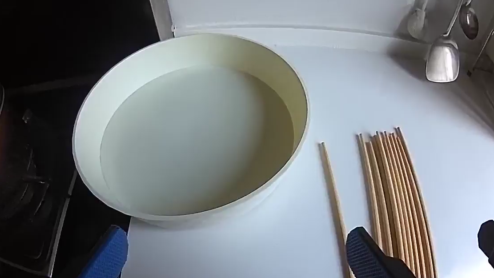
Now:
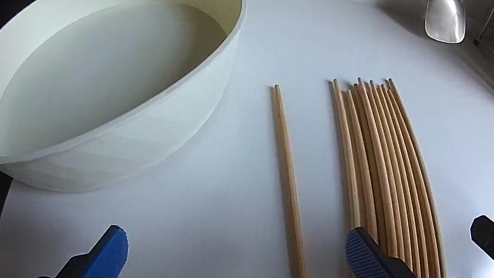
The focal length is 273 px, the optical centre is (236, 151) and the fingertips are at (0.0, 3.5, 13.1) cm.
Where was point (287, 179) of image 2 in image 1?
[338, 216]
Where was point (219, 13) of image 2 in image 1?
[277, 85]
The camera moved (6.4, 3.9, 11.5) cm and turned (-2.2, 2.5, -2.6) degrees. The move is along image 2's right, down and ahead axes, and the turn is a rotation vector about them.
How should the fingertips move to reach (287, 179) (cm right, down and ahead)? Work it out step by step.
In image 1: (338, 216)
Lens distortion: too large to triangulate
Estimated depth ≈ 18.0 cm
Right of the camera = (x - centre x) * depth / focal length = (287 - 236) * 18.0 / 273 = 3.4 cm
Down from the camera = (y - centre y) * depth / focal length = (179 - 151) * 18.0 / 273 = 1.8 cm
Offset = (right, down, depth) - fingertips = (3.4, 1.8, 18.0) - (0.0, 3.5, 13.1) = (3.4, -1.7, 4.9) cm
Between the fingers? no
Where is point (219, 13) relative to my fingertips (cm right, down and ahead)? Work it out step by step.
In image 1: (277, 85)
Lens distortion: too large to triangulate
Estimated depth ≈ 25.5 cm
Right of the camera ≈ -1.7 cm
Down from the camera ≈ -14.2 cm
Offset = (right, down, depth) - fingertips = (-1.7, -14.2, 25.5) - (0.0, 3.5, 13.1) = (-1.7, -17.7, 12.4) cm
Between the fingers? no
